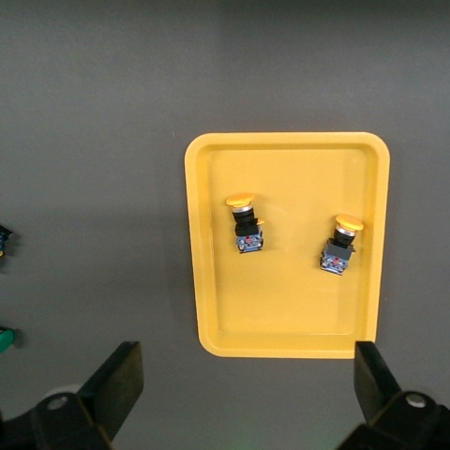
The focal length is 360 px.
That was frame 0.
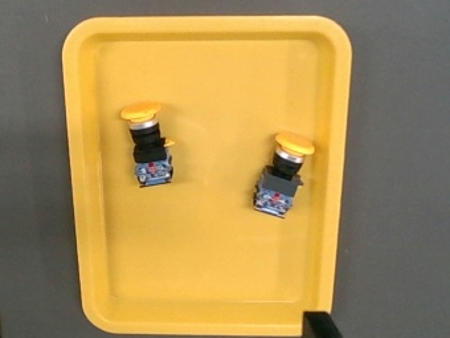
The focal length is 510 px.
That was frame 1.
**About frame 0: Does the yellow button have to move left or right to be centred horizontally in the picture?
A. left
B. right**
A. left

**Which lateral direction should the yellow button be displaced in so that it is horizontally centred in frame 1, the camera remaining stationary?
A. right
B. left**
B. left

